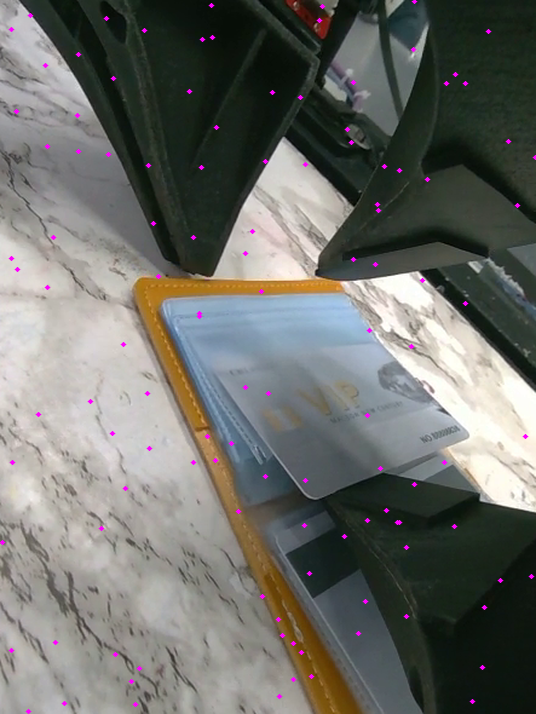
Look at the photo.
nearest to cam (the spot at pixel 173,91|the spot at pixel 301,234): the spot at pixel 173,91
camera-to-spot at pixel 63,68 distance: 23cm
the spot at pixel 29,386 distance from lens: 13cm
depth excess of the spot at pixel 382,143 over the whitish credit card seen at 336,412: 24cm
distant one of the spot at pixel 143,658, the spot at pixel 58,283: the spot at pixel 58,283
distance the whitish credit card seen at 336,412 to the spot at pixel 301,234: 12cm
